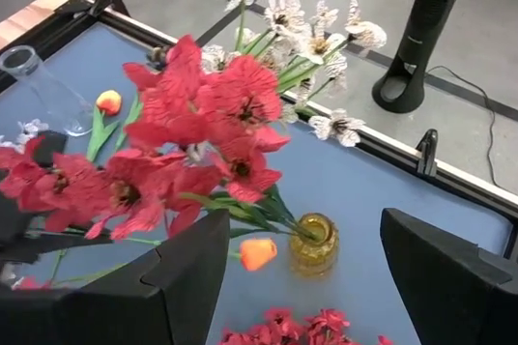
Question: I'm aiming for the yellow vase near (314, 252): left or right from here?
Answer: Right.

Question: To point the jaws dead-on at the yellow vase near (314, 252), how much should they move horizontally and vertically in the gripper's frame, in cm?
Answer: Right by 2.2 cm and down by 13.8 cm.

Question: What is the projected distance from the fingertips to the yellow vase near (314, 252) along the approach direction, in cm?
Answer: About 17.9 cm.

